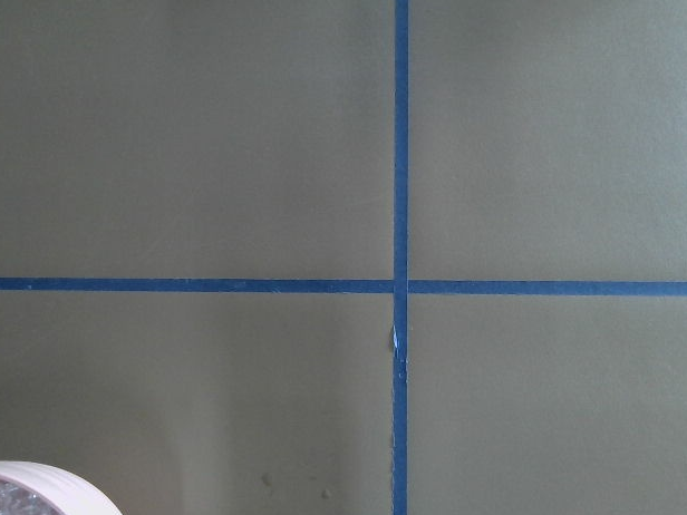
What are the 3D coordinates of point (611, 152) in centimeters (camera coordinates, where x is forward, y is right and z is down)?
(37.4, 19.5, -7.7)

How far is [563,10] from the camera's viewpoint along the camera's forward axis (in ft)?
1.264

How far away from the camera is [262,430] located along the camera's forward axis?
1.248 ft

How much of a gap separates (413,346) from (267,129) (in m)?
0.198

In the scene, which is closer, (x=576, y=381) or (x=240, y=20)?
(x=576, y=381)

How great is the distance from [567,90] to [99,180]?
0.364 meters

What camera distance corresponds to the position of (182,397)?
388mm

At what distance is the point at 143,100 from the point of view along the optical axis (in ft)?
1.342

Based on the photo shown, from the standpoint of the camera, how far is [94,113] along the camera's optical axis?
1.352 ft

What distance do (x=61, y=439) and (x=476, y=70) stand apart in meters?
0.421

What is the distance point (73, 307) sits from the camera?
401 mm

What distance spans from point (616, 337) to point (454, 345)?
113 millimetres

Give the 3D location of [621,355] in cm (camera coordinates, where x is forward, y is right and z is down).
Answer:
(36.3, 19.6, 6.9)

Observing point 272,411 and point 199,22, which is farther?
point 199,22

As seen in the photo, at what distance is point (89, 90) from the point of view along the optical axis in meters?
0.414

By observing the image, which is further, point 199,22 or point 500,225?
point 199,22

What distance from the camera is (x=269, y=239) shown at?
0.392m

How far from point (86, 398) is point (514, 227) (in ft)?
1.137

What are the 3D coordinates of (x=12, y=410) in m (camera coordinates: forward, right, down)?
(0.398, -0.256, 0.119)

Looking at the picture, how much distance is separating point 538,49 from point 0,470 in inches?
17.75

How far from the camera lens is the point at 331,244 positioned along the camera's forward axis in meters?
0.387
